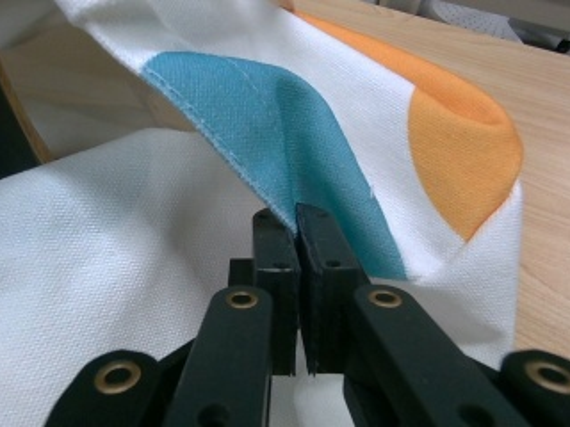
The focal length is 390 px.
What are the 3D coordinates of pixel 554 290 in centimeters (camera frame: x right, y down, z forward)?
(11.1, 3.2, 16.8)

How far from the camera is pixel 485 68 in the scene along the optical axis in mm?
297

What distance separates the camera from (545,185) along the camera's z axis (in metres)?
0.21

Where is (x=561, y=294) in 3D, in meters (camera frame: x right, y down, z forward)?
(0.114, 0.033, 0.167)

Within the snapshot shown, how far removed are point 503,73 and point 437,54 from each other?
0.05 meters

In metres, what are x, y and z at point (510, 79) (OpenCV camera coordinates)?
(0.161, -0.097, 0.289)

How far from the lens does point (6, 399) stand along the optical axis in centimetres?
8.6

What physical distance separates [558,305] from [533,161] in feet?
0.32

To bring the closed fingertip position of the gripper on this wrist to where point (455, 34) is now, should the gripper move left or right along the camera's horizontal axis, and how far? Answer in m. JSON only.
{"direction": "right", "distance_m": 0.141}

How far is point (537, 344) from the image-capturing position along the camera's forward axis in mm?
151

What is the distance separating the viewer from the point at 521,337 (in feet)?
0.50

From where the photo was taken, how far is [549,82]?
0.954 feet

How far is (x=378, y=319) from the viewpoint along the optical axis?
0.210 feet

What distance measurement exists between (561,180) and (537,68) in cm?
13.2

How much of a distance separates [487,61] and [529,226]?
17.1cm

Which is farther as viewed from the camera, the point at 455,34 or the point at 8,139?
the point at 455,34

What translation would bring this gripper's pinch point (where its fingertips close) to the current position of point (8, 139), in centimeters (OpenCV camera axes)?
(-8.1, -2.8, -0.6)

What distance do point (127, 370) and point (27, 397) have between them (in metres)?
0.05

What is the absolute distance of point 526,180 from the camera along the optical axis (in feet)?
0.70

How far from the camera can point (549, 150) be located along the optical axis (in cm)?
23.5

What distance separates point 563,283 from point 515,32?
181.8 cm
